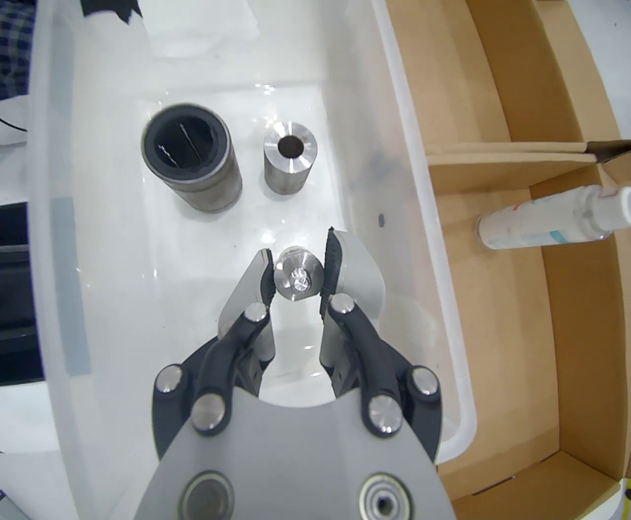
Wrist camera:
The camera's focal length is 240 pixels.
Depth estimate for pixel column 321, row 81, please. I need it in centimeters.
22.1 cm
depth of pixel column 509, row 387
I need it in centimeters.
23.2 cm
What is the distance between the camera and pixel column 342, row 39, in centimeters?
17.2 cm
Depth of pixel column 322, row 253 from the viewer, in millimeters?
217 mm
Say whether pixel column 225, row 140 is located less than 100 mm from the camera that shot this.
no
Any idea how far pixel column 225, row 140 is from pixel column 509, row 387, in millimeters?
352 mm
